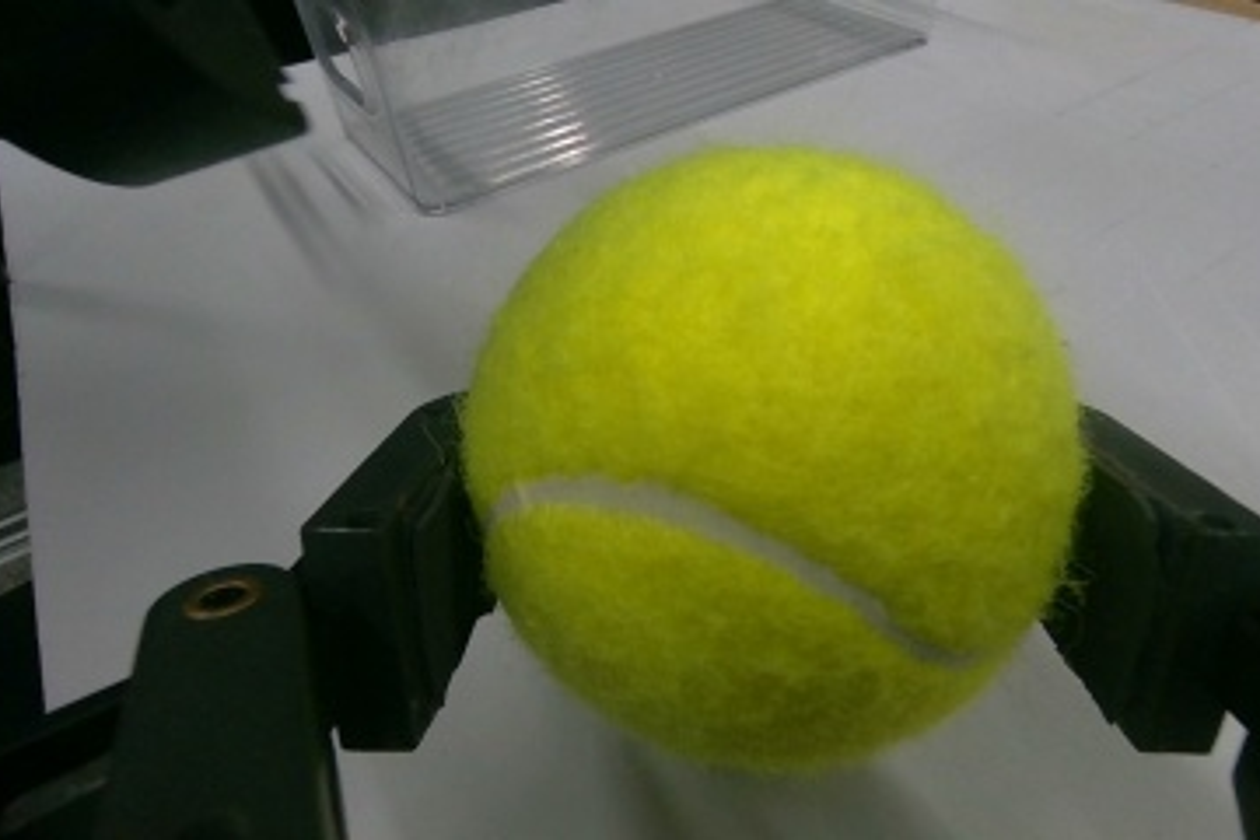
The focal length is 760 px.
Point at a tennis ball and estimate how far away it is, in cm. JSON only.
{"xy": [775, 460], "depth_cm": 4.9}
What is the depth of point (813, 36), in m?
0.355
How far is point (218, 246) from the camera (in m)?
0.244
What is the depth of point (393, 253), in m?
0.236
